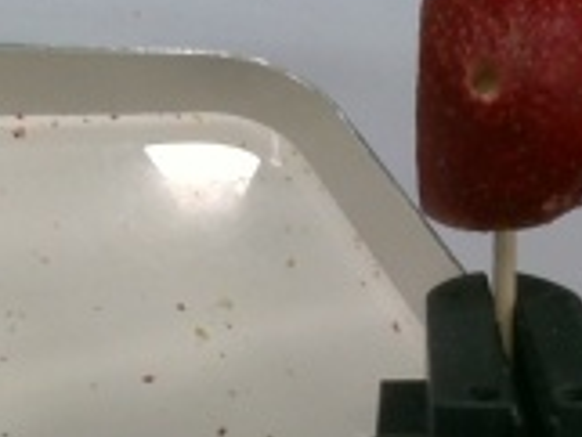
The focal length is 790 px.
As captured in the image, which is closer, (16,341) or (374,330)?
(16,341)

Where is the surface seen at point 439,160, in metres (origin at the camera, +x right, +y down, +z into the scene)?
(0.016, -0.006, 0.084)

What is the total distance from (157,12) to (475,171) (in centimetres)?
23.3

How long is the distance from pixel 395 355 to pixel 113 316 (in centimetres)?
6.8

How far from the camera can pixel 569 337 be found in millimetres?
83

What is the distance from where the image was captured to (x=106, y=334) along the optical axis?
177 mm

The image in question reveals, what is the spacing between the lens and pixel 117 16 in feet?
0.93

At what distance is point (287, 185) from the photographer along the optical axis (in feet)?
0.77

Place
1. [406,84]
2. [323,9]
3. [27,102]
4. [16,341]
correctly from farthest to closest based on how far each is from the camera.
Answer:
1. [323,9]
2. [406,84]
3. [27,102]
4. [16,341]

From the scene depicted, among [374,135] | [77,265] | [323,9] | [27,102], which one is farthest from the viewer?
[323,9]

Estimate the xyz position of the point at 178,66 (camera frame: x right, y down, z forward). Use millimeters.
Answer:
(-31, -44, 243)

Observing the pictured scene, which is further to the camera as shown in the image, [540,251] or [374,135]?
[374,135]

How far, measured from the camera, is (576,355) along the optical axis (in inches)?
3.09

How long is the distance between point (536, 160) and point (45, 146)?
6.50 inches

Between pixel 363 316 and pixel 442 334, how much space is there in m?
0.12

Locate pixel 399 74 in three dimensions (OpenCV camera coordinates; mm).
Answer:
(44, -57, 318)

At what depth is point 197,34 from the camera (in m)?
0.29

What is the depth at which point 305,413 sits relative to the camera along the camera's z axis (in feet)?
0.57

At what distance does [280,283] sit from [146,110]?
7.3 centimetres

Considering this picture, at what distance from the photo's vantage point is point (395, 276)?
0.705 ft

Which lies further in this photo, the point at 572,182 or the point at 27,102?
the point at 27,102

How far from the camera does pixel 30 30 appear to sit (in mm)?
263

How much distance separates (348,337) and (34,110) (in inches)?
4.14
